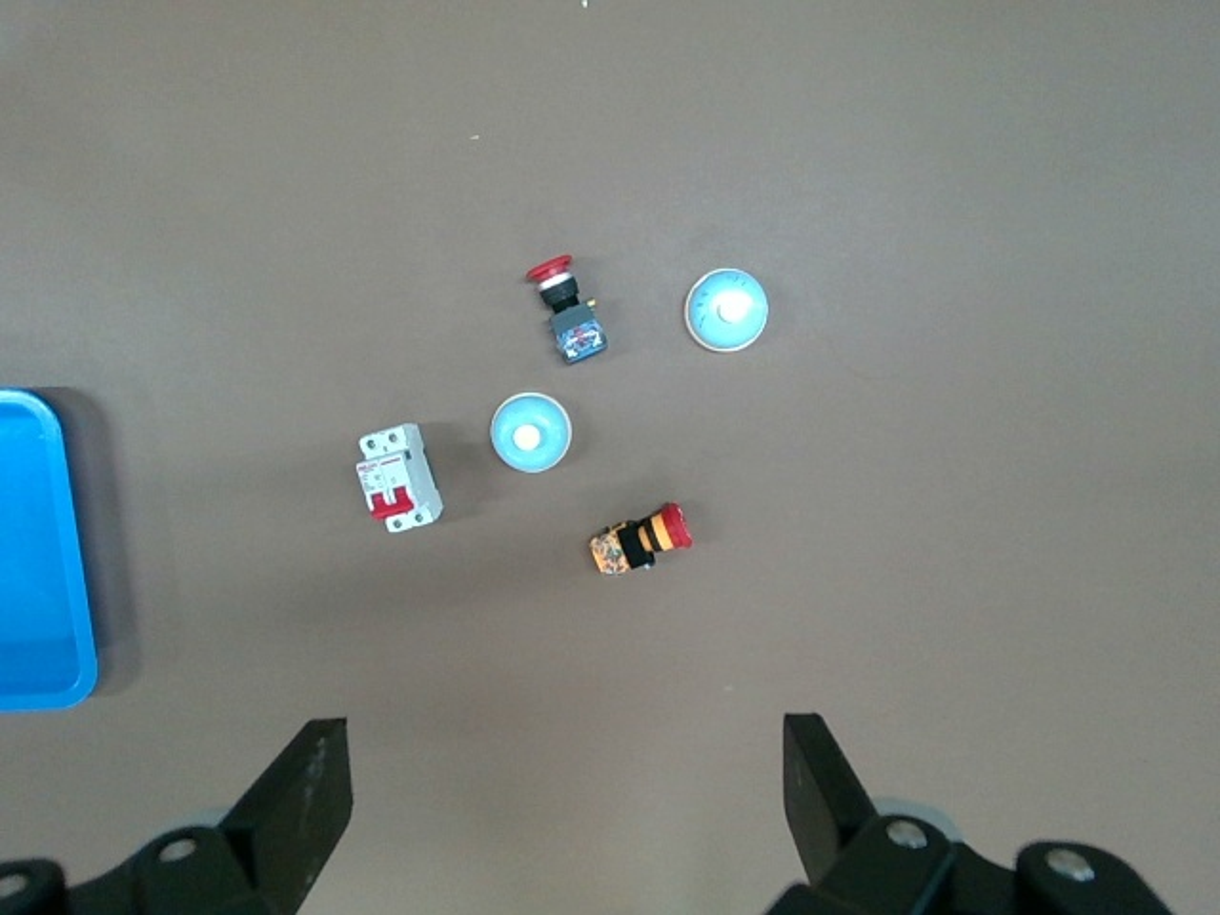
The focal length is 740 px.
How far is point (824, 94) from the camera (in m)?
0.56
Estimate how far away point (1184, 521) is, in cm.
61.1
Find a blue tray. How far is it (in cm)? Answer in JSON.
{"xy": [48, 656], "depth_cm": 61.9}
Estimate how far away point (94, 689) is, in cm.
63.2
